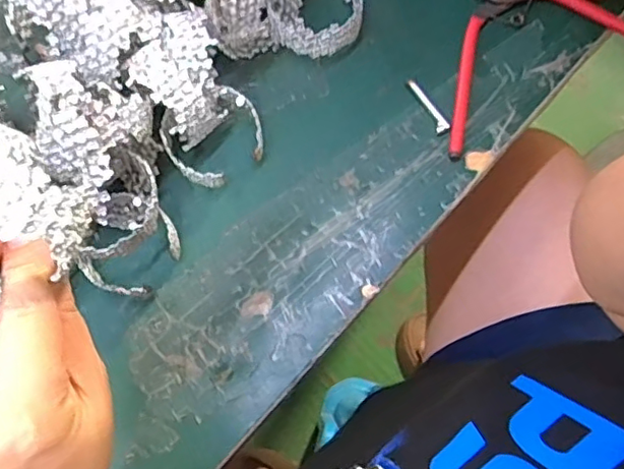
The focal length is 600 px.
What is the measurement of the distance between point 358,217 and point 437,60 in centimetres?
12.1

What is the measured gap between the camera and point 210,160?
400 millimetres

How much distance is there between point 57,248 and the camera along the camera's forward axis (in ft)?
0.66

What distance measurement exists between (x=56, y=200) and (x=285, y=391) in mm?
198

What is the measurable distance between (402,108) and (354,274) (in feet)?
0.38

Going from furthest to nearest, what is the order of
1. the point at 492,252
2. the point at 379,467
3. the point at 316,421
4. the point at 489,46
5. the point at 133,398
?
the point at 316,421 > the point at 492,252 > the point at 489,46 > the point at 133,398 > the point at 379,467

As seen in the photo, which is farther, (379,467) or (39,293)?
(379,467)

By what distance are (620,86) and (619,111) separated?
0.05 m

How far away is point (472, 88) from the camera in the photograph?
39.8cm

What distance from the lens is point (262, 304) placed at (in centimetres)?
36.8

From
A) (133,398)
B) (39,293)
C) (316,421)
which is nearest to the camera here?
(39,293)

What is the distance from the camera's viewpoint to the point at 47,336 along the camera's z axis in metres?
0.21

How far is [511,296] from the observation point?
1.591ft

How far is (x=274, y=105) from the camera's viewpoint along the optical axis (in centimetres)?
40.8

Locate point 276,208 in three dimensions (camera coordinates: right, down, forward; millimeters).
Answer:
(-22, -16, 385)

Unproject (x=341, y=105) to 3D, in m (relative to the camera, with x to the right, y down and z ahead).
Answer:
(0.020, -0.086, 0.407)

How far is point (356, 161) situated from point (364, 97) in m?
0.05

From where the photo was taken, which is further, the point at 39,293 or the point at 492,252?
the point at 492,252

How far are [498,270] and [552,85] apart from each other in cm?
15.5

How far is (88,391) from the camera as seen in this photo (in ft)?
0.75

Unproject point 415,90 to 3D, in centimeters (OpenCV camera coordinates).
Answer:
(6.8, -9.5, 40.1)

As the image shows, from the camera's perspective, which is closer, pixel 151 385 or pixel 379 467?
pixel 379 467

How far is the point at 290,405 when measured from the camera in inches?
41.64
